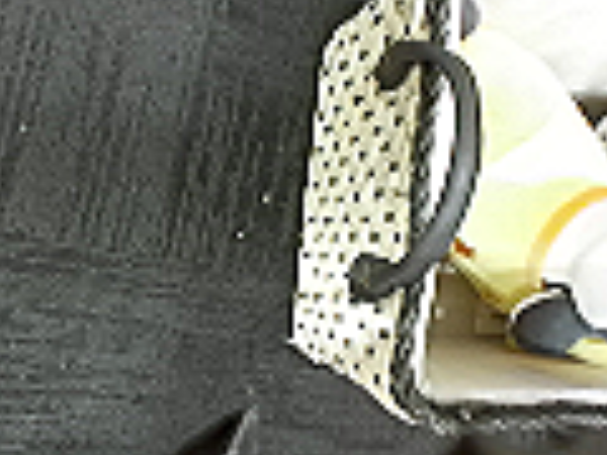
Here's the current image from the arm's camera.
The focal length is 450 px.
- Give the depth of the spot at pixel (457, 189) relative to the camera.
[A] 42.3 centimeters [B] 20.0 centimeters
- [B]
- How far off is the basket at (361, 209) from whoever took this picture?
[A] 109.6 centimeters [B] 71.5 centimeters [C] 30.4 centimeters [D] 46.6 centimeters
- [C]
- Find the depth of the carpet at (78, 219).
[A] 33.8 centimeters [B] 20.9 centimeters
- [A]
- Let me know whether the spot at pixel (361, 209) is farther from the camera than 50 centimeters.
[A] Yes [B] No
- [B]
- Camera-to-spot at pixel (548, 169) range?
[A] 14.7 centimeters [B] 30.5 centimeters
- [B]
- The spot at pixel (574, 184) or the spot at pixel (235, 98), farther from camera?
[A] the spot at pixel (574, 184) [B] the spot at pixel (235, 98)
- [B]
